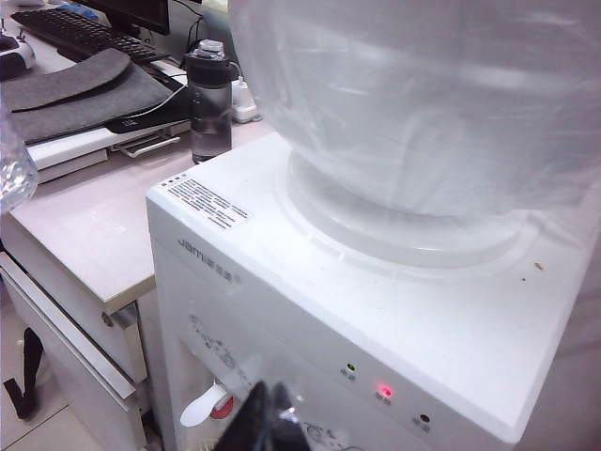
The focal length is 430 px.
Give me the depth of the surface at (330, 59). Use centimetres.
About 20.8 centimetres from the camera.
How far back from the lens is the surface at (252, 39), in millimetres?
Roughly 253 millimetres from the viewpoint.
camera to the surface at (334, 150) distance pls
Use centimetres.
I'd say 24.2 centimetres.
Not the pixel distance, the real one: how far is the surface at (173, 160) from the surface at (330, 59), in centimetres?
I'd say 61.3 centimetres.
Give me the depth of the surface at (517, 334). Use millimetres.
That's 258 millimetres.
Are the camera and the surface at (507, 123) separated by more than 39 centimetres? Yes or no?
no
